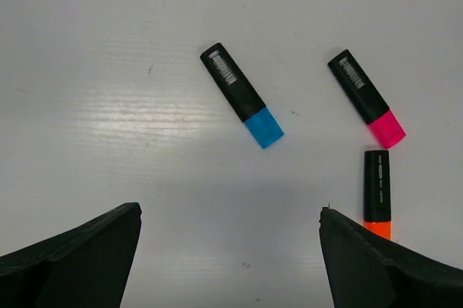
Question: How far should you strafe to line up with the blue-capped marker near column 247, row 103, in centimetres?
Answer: 1.0 centimetres to the right

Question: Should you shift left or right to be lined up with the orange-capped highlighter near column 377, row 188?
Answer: right

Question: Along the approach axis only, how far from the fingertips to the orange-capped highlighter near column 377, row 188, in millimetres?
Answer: ~119 millimetres

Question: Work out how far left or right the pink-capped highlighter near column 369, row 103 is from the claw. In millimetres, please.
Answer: 128 millimetres to the right

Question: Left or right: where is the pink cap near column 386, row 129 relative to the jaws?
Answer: right

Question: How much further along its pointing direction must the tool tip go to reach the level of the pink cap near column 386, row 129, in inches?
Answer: ~6.3 inches

